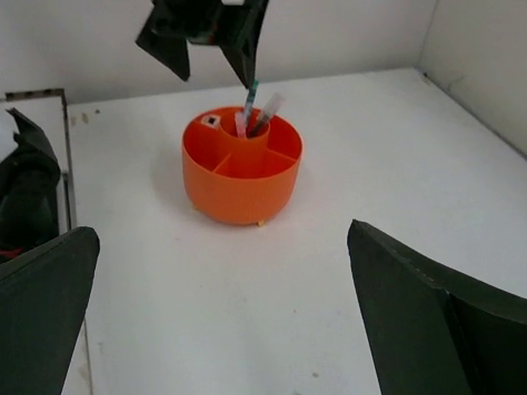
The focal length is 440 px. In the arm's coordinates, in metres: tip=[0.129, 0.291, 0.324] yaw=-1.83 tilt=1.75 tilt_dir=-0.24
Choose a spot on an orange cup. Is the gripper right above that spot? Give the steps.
Orange cup: at (239, 180)
Going straight down, the gripper lands: below the image
Error right in the image ≈ 0.024 m
Error up in the image ≈ 0.272 m
Image right, in the arm's axes = (cos(yaw), sin(yaw)) = (cos(-1.83), sin(-1.83)) = (-0.256, -0.967)
Image up, in the arm's axes = (-sin(yaw), cos(yaw)) = (0.967, -0.256)
Move = error right * image right + error up * image up = 0.024 * (-0.256, -0.967) + 0.272 * (0.967, -0.256) = (0.257, -0.093) m
Goal = tip + move = (0.129, 0.291) + (0.257, -0.093) = (0.386, 0.198) m
Distance to move = sqrt(0.257^2 + (-0.093)^2) = 0.273 m
Lined up (within 0.02 m)? 0.273 >= 0.02, so no
